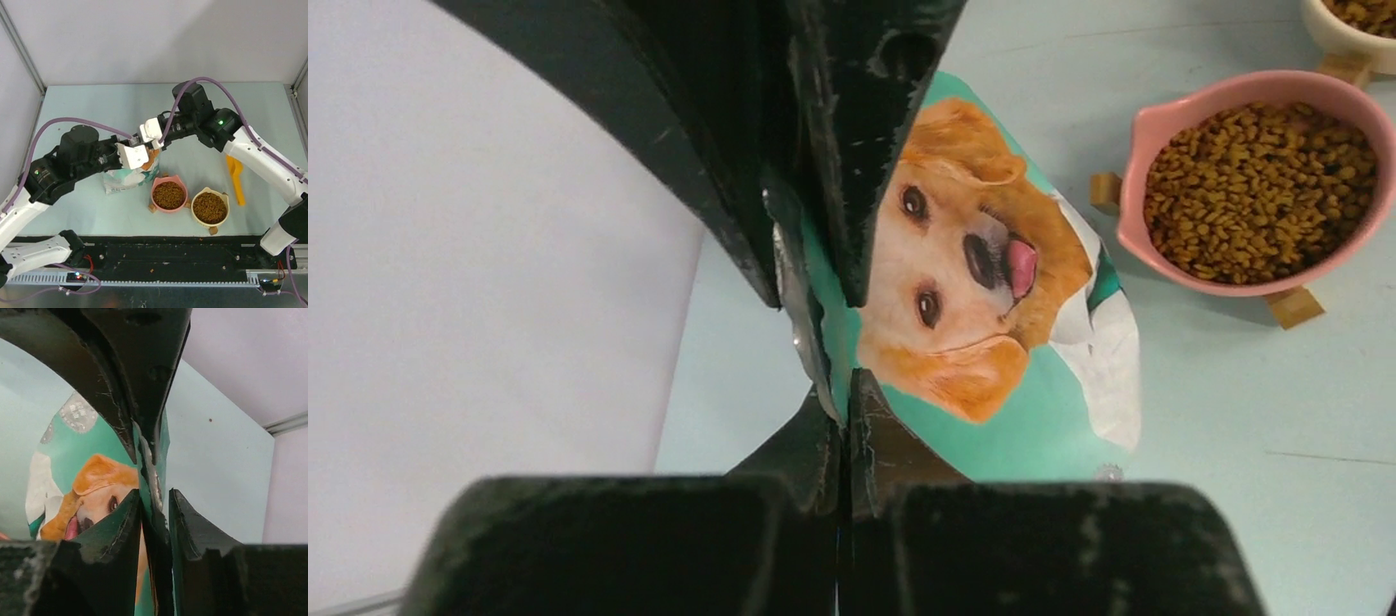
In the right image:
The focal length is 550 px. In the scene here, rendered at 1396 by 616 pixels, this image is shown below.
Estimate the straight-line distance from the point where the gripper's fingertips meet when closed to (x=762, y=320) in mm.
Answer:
514

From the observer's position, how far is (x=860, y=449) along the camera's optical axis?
3.58 inches

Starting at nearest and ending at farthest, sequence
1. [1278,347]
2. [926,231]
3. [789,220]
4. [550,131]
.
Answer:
[789,220] < [926,231] < [1278,347] < [550,131]

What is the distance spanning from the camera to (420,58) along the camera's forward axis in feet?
1.576

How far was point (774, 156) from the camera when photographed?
10.6 cm

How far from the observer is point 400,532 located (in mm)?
578

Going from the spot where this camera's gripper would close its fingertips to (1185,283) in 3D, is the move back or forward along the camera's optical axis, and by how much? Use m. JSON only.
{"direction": "forward", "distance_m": 0.178}

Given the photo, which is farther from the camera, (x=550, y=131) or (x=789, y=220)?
(x=550, y=131)

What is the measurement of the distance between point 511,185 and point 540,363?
0.664ft

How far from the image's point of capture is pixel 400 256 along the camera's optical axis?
1.674ft

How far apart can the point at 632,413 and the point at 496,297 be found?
0.236 metres

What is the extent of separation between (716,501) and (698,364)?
0.725 m

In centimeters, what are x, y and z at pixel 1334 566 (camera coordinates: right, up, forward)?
(27.8, -15.0, 31.8)

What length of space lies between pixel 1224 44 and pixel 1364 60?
0.301ft

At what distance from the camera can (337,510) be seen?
20.99 inches

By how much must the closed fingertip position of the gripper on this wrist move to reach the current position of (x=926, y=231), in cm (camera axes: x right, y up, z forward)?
(2.6, 4.5, 3.7)

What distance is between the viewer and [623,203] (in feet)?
2.138

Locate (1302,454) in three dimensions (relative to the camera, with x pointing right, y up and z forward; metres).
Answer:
(0.269, -0.088, 0.330)

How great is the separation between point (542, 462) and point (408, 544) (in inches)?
5.60

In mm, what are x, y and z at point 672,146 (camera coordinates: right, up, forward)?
(-28, 24, 83)

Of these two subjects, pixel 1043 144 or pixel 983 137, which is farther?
pixel 1043 144

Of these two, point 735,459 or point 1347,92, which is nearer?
point 1347,92

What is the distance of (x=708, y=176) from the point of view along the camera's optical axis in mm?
89

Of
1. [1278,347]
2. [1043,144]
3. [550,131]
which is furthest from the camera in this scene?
[550,131]

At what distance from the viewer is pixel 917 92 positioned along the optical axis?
7.5cm

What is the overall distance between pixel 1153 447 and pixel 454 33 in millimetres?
674

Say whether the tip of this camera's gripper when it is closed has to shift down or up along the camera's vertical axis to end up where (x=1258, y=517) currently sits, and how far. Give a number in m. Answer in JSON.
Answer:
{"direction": "down", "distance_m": 0.111}
